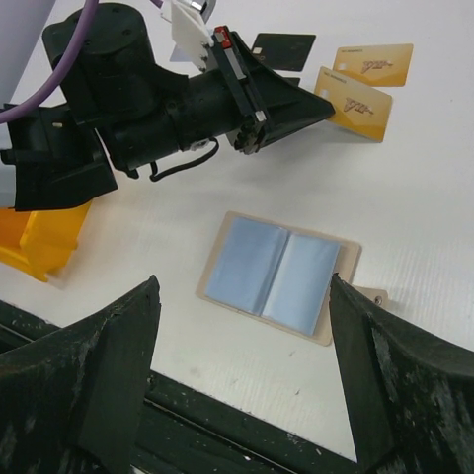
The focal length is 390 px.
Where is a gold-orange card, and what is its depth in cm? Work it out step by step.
Pixel: (362, 108)
Edge pixels: (315, 89), (387, 119)
Size in the image = √((387 − 315)² + (119 − 89)²) = 78 px
Physical size ≈ 8.2 cm
Depth = focal length × physical size / size in the image = 390 × 8.2 / 78 = 41.0 cm
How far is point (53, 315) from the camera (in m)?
0.517
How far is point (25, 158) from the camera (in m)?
0.281
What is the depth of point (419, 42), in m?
0.419
